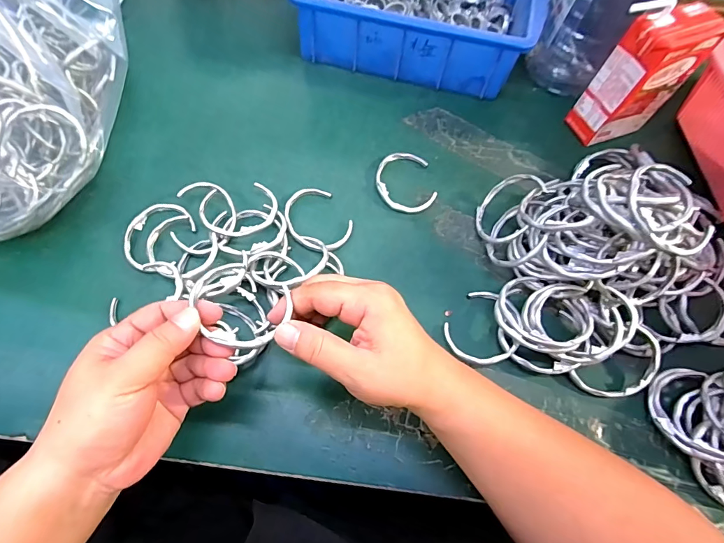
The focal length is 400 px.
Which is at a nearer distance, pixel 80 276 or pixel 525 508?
pixel 525 508

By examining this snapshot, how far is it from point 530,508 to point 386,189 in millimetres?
272

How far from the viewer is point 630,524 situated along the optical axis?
0.228 metres

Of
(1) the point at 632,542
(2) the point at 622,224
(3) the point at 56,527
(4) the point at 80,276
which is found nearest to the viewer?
(3) the point at 56,527

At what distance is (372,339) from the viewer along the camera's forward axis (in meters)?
0.228

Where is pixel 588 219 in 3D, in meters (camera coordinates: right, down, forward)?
(0.165, -0.037, 0.312)

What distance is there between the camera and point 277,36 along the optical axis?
46.6 cm

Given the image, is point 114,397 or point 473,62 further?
point 473,62

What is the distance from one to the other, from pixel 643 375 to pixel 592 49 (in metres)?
0.324

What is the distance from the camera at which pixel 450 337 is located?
1.078ft

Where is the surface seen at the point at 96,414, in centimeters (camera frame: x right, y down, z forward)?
(-13.5, 7.3, 18.7)

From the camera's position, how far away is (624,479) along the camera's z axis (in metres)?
0.244

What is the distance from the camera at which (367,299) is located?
0.233 meters

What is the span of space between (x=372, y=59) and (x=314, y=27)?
67 millimetres

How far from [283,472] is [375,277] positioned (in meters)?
0.172

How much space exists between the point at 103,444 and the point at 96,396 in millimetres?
25

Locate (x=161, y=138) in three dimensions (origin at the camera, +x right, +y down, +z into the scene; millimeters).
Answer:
(-207, -136, 396)

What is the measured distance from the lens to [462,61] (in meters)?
0.418

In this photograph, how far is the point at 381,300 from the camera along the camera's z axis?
0.232 metres

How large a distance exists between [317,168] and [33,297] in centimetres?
27.7

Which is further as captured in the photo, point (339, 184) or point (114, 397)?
point (339, 184)

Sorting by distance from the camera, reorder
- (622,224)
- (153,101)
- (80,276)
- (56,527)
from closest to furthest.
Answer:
(56,527) → (622,224) → (80,276) → (153,101)

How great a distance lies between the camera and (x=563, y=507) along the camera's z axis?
232mm
